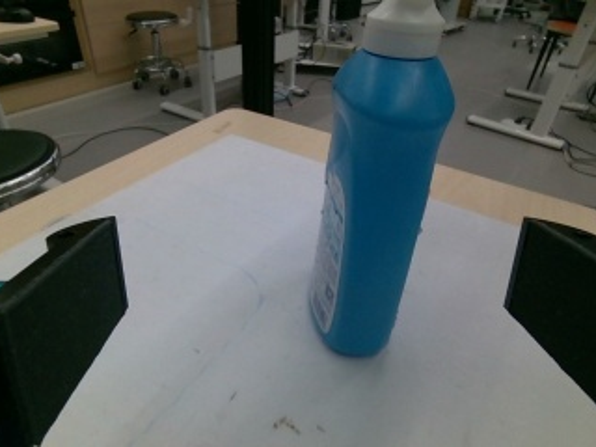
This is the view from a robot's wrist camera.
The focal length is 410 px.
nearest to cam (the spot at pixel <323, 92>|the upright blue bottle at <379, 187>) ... the upright blue bottle at <379, 187>
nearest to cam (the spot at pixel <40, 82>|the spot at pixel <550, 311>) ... the spot at pixel <550, 311>
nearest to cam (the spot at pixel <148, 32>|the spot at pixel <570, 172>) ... the spot at pixel <570, 172>
